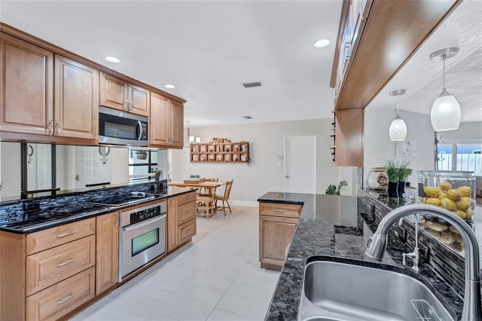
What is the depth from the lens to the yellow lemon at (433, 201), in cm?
112.9
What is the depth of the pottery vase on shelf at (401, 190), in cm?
197.0
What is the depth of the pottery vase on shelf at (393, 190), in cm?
197.4
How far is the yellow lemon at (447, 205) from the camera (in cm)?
106.9
